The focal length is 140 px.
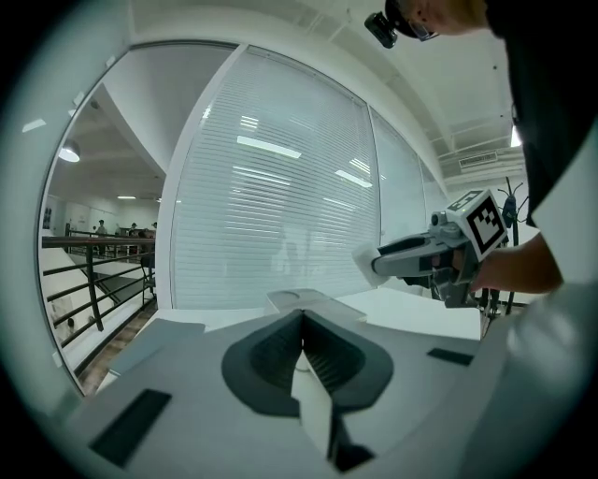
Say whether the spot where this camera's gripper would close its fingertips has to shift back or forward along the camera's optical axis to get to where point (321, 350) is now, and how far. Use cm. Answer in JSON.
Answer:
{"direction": "back", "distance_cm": 3.1}

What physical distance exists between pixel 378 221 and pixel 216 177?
90.8 centimetres

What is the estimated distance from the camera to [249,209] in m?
0.490

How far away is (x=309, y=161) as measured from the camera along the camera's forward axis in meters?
0.609

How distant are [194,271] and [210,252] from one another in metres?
0.086

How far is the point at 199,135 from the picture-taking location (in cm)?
39.3

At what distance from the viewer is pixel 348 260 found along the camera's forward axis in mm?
705

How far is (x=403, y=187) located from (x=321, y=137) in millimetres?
903

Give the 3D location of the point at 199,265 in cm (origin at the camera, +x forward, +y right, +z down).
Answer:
(40.8, -33.3, 8.5)

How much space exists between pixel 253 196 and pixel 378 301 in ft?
2.348

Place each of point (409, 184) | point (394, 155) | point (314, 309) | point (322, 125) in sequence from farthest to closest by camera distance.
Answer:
point (409, 184) → point (394, 155) → point (322, 125) → point (314, 309)

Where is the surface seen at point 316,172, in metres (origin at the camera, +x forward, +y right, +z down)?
(0.623, 0.078, -0.316)

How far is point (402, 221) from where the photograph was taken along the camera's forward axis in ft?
3.285

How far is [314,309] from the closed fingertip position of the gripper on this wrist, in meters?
0.274

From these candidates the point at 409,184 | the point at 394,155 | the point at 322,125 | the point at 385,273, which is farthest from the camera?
the point at 409,184

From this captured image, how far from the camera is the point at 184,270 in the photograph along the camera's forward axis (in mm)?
384

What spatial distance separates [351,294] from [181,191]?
887 millimetres

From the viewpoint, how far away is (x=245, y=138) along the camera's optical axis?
0.475m

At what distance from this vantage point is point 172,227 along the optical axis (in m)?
0.368

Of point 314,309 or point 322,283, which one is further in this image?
point 322,283

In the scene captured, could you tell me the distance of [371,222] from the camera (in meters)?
0.800

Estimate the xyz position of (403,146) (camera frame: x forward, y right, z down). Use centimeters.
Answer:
(116.4, 112.8, -101.8)

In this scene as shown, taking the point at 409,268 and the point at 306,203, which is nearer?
the point at 409,268

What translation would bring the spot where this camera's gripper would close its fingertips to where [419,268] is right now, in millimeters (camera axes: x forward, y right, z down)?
(33, 141, -18)

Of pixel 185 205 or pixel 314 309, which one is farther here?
pixel 185 205

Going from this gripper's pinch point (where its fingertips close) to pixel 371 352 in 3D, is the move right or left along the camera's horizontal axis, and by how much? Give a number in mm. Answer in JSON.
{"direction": "right", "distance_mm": 25}

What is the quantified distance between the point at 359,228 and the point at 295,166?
468 millimetres
